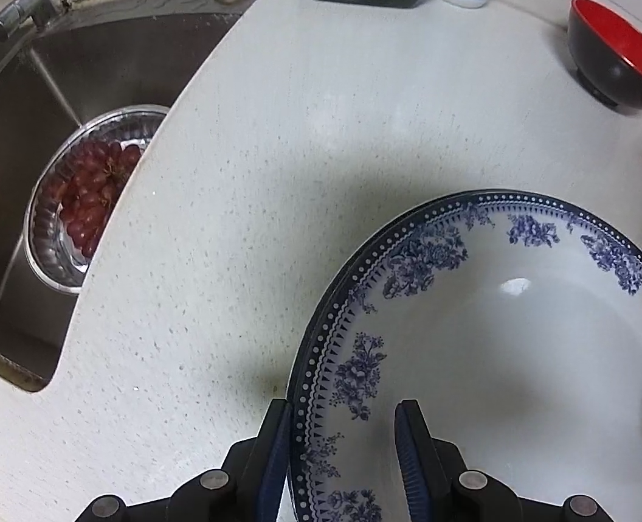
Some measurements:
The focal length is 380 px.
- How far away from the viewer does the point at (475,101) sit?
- 20.8 cm
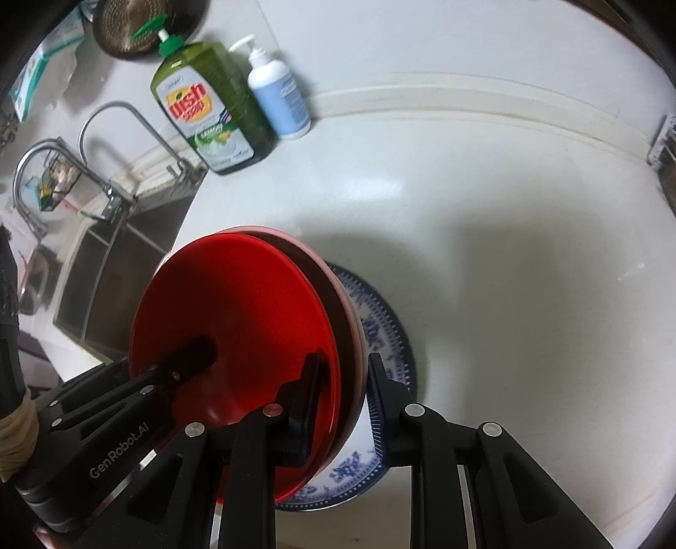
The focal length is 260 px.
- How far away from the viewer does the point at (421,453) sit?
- 5.7 cm
